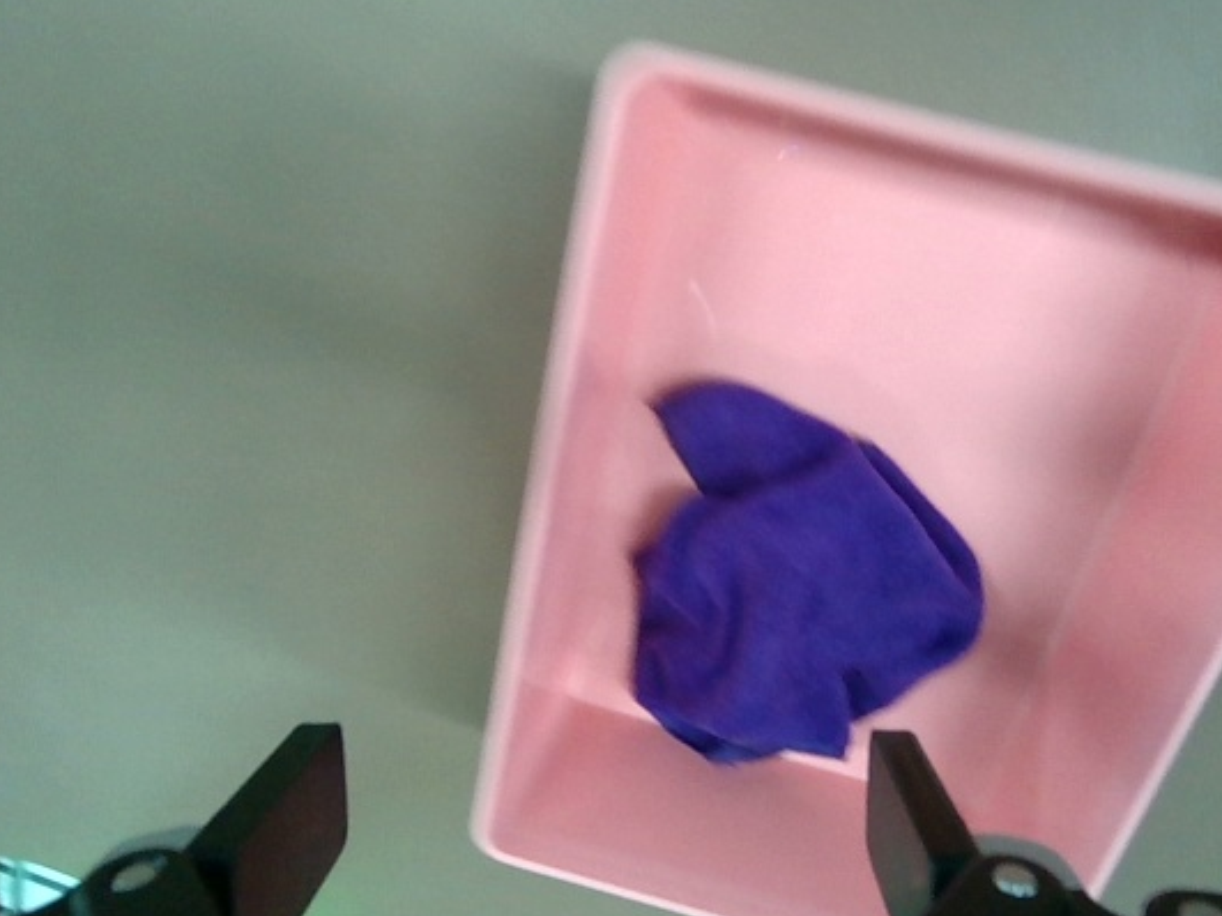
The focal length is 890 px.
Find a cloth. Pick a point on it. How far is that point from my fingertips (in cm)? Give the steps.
Where the fingertips would meet: pixel (616, 749), depth ≈ 16.4 cm
Cloth: pixel (811, 583), depth ≈ 37.7 cm
Forward = object depth − fingertip depth = 37.7 − 16.4 = 21.3 cm
Right of the fingertips ≈ 6.8 cm
Down from the fingertips ≈ 0.7 cm
Straight-line distance = √(forward² + right² + down²) = √(21.3² + 6.8² + 0.7²) = 22.4 cm
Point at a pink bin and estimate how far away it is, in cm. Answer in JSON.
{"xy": [1117, 362], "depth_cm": 36.6}
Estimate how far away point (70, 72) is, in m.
0.383
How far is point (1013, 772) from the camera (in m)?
0.427
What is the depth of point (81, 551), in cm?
47.5
